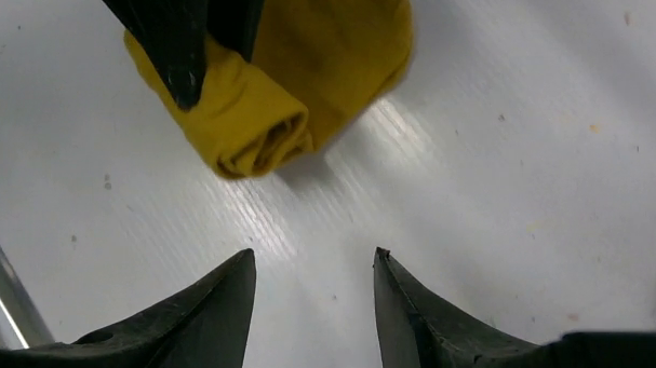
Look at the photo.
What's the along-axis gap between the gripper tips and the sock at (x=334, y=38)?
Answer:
129 mm
